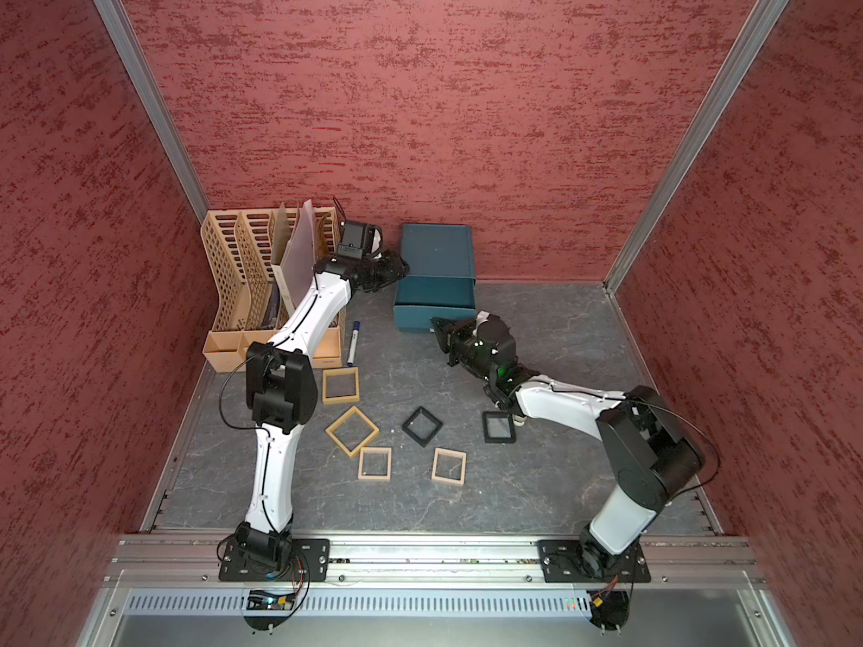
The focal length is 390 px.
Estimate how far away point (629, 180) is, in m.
1.000
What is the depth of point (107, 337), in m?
0.735
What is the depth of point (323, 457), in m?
0.885
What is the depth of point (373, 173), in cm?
98.6
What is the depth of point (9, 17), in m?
0.553
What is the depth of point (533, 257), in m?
1.202
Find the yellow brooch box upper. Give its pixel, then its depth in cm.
(338, 386), 100.5 cm
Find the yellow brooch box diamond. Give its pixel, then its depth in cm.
(351, 430), 92.9 cm
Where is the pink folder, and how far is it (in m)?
(300, 252), 0.940 m
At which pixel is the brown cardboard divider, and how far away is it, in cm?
(281, 230), 96.9 cm
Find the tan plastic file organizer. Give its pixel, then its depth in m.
(253, 305), 1.066 m
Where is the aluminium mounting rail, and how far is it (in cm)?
(368, 564), 76.7 cm
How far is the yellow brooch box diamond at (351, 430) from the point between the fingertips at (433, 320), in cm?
32.5
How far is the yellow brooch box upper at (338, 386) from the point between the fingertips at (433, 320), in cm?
31.2
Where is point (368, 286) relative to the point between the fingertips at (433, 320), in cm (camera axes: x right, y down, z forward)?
-14.9, -7.7, 0.7
